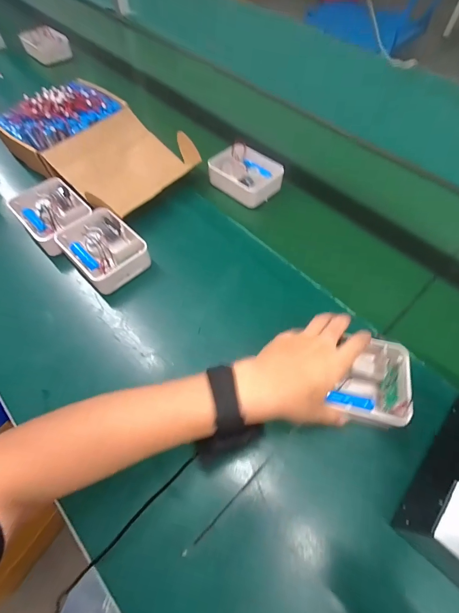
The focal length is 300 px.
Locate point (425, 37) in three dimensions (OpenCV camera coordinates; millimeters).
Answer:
(1286, -1766, 2003)

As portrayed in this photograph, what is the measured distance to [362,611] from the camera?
0.32 metres

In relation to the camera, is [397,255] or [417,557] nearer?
[417,557]

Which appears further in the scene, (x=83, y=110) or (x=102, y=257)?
(x=83, y=110)

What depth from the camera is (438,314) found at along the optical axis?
466 millimetres

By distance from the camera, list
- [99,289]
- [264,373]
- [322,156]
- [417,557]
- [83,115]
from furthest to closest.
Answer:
1. [322,156]
2. [83,115]
3. [99,289]
4. [417,557]
5. [264,373]

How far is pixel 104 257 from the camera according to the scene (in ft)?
1.53

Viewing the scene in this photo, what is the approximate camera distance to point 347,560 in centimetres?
33.8

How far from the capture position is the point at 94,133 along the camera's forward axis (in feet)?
1.94

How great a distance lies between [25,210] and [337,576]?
0.67 metres

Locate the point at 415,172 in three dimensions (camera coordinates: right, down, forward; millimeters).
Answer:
(394, -284, 646)

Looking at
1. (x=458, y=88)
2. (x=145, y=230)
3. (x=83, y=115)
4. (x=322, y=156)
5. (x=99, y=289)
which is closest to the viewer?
(x=99, y=289)

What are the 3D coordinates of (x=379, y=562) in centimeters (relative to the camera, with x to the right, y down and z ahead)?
(16.4, 28.1, 33.4)

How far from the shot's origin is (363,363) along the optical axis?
41.8 cm

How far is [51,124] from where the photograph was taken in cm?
57.5

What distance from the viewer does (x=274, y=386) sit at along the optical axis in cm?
28.1

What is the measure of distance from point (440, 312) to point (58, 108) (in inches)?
30.08

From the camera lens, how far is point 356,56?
0.93 metres

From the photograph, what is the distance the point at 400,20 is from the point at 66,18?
1838mm

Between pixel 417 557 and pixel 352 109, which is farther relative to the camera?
pixel 352 109

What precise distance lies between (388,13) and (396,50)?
0.23 meters

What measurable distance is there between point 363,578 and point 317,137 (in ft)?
2.58

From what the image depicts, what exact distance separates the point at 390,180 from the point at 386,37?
73.82 inches
